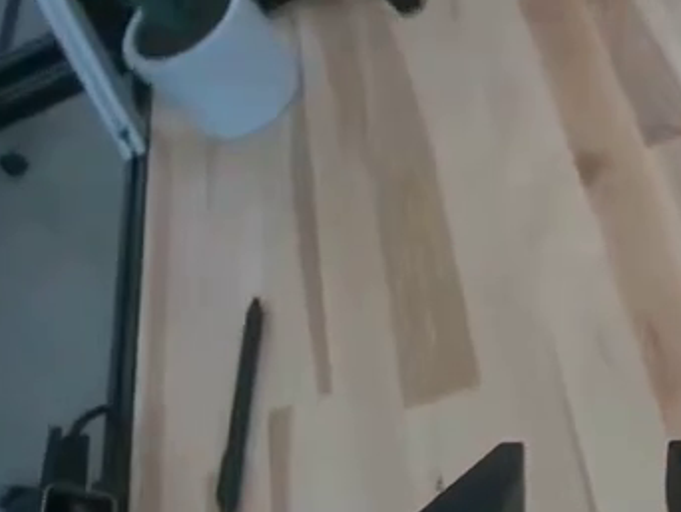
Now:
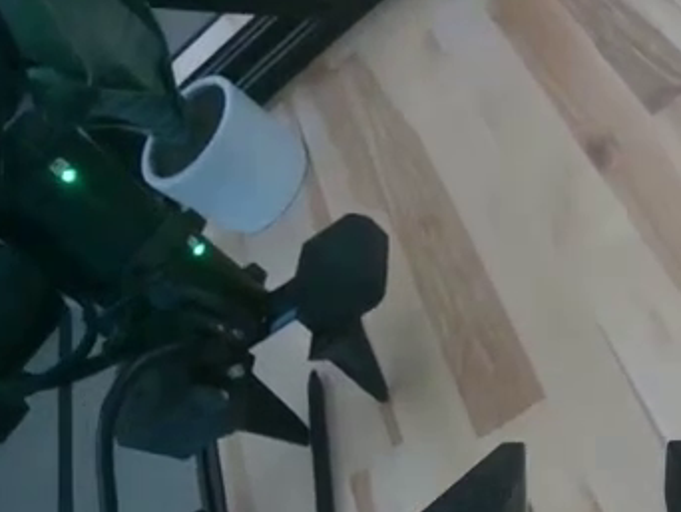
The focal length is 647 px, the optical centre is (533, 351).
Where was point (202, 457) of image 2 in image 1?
[118, 351]
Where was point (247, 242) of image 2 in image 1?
[219, 151]
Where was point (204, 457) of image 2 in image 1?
[120, 352]
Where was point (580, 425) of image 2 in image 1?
[506, 417]
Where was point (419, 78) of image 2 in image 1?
[433, 39]
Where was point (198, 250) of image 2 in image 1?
moved
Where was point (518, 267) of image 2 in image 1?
[485, 253]
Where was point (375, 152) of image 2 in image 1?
[371, 98]
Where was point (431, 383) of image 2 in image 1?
[373, 341]
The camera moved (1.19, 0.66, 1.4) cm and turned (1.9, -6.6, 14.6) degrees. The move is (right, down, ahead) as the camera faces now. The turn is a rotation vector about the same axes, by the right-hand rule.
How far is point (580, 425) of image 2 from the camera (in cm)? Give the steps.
Same point in image 1: (506, 417)
Lens distortion: small
Without the rotation = (506, 417) rotated by (-1.9, 6.6, -14.6) degrees = (600, 434)
Shift in x = 600 - 580 = 20 px
Pixels from centre = 600 - 533 = 67 px
Depth = (focal length * move right - pixels from centre * move ahead) / shift = (647 * 1.19 - 67 * 1.4) / 20 = (769.93 - 93.8) / 20 = 676.13 / 20 = 33.8 cm
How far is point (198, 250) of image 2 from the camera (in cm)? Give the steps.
Same point in image 1: it moved, so can't triangulate
Depth by eye: about 28.9 cm
